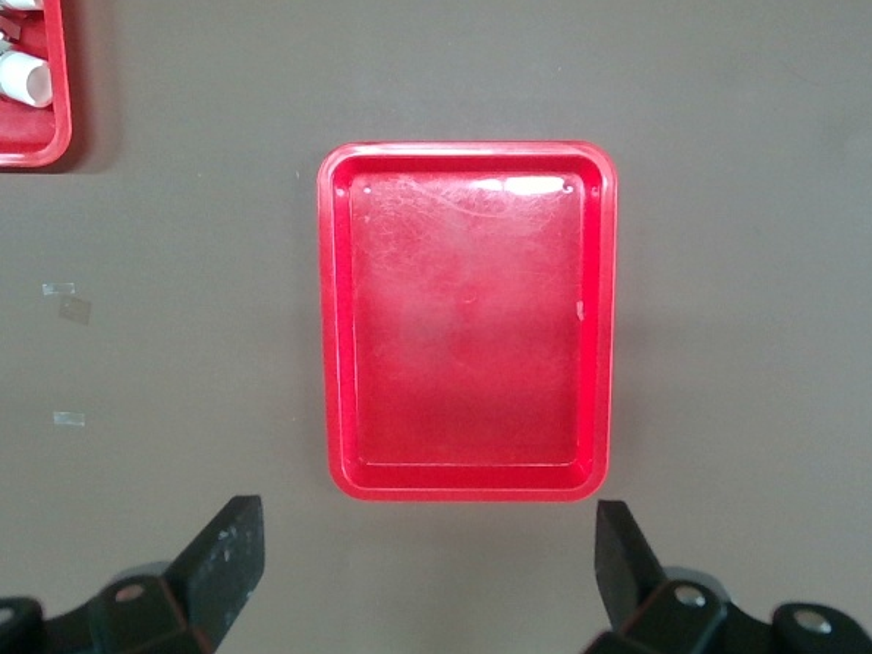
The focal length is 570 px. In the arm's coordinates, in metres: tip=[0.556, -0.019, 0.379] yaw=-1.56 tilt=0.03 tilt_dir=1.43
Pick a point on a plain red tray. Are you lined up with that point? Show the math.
Plain red tray: at (466, 252)
Going straight down, the gripper lands at: (467, 322)
Offset right in the image: about 0.000 m
Offset up in the image: about 0.067 m
Image right, in the arm's axes = (cos(yaw), sin(yaw)) = (cos(-1.56), sin(-1.56)) = (0.011, -1.000)
Image up, in the arm's axes = (-sin(yaw), cos(yaw)) = (1.000, 0.011)
Move = offset right * image right + offset up * image up = 0.000 * (0.011, -1.000) + 0.067 * (1.000, 0.011) = (0.067, 0.001) m
Target = tip + move = (0.556, -0.019) + (0.067, 0.001) = (0.623, -0.018) m
Length of the move = sqrt(0.067^2 + 0.001^2) = 0.067 m
Lined up (within 0.02 m)? 0.067 >= 0.02, so no
